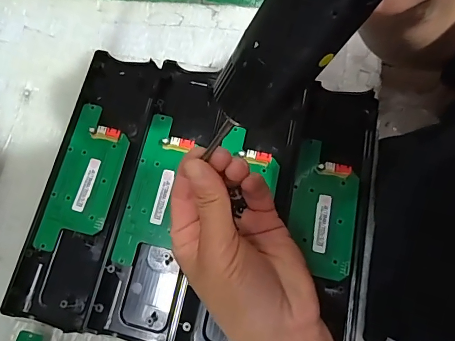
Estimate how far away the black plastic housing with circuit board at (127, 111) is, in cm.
34.0
